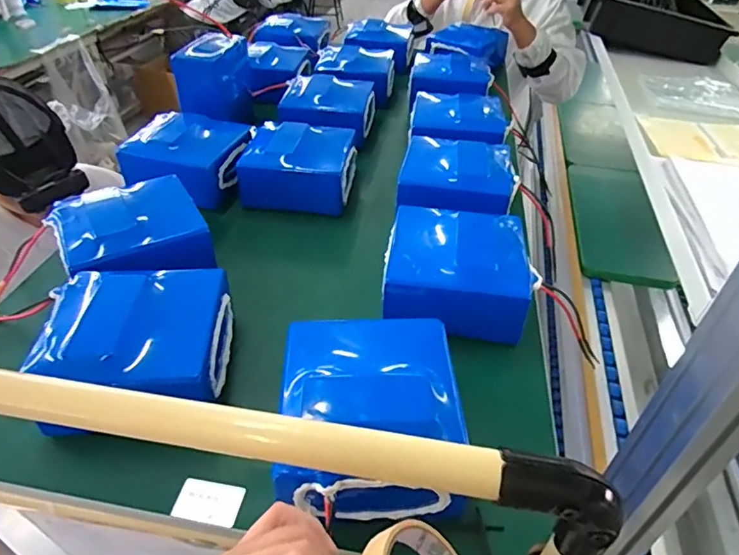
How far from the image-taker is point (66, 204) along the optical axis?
59.6cm

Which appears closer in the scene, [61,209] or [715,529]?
[61,209]

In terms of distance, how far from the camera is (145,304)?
1.468ft

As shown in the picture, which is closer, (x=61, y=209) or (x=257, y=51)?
(x=61, y=209)

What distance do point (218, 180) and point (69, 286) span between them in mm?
277

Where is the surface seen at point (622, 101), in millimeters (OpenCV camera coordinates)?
(429, -299, 837)

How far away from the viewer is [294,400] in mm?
386

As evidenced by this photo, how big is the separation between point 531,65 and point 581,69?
0.15 m

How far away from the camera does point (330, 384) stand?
39.7 centimetres

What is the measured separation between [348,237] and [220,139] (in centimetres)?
24.5

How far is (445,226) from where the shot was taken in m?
0.56

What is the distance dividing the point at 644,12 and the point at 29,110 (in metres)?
1.22

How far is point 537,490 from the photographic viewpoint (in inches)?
11.56

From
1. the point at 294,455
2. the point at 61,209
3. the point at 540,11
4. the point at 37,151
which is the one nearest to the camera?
the point at 294,455

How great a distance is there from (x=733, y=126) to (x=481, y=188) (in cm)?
49.1

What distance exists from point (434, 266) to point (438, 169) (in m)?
0.20

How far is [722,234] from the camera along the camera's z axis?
0.54 metres

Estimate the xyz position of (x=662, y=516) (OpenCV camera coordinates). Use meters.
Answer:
(0.307, 0.250, 0.542)

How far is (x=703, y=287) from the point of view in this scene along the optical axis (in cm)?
46.9

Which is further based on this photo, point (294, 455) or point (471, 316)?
point (471, 316)

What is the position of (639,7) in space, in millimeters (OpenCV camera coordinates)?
(575, -575, 1042)

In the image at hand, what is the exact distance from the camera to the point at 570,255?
116.5cm

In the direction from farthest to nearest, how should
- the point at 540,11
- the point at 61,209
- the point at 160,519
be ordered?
the point at 540,11, the point at 61,209, the point at 160,519
